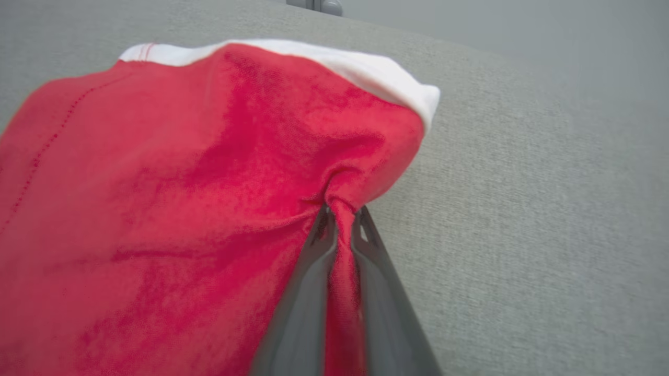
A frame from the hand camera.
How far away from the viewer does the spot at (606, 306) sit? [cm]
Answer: 13.4
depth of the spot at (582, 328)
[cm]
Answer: 12.8
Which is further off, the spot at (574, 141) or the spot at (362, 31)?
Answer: spot at (362, 31)
